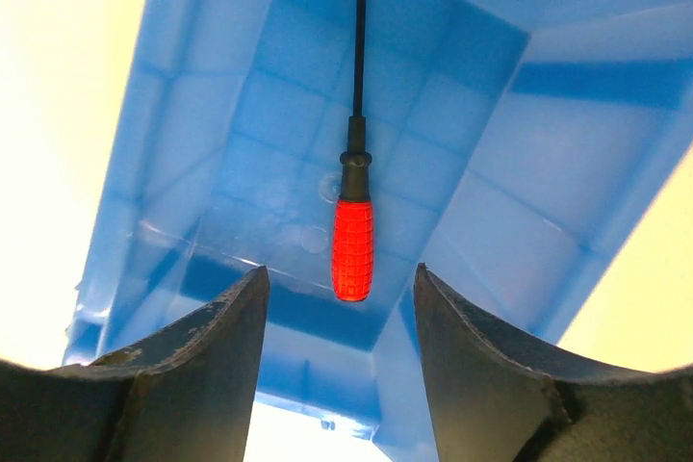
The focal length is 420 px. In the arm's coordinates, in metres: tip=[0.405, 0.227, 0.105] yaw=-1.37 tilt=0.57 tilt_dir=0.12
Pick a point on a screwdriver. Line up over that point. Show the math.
Screwdriver: pixel (353, 248)
Where the gripper would land: (333, 213)
Gap right in the picture ≈ 0.011 m
Gap up in the picture ≈ -0.017 m
Picture right, in the arm's axes = (cos(yaw), sin(yaw)) = (cos(-1.37), sin(-1.37)) = (0.199, -0.980)
Picture up, in the arm's axes = (-sin(yaw), cos(yaw)) = (0.980, 0.199)
Move = gap right · picture right + gap up · picture up = 0.011 · (0.199, -0.980) + (-0.017) · (0.980, 0.199) = (-0.014, -0.014) m
Target = tip + move = (0.405, 0.227) + (-0.014, -0.014) = (0.391, 0.213) m
Distance to move = √((-0.014)² + (-0.014)²) = 0.01980 m
Lined up before moving (within 0.02 m)? 0.01980 < 0.02, so yes
